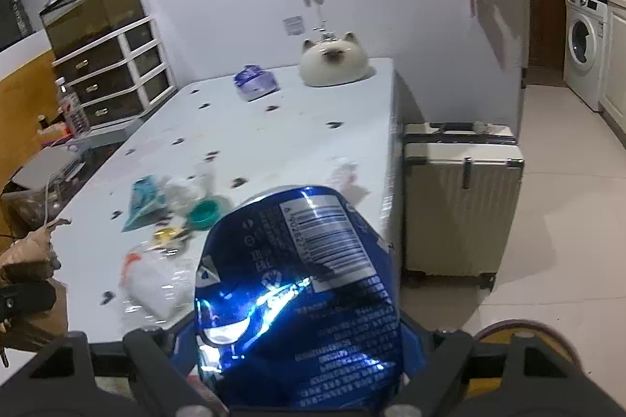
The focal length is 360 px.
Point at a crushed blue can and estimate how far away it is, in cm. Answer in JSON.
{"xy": [297, 316], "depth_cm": 11.0}
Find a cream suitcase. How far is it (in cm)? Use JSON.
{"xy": [462, 168], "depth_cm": 87.2}
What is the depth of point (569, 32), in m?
1.856
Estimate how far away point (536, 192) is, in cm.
143.5
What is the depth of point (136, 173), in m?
0.726
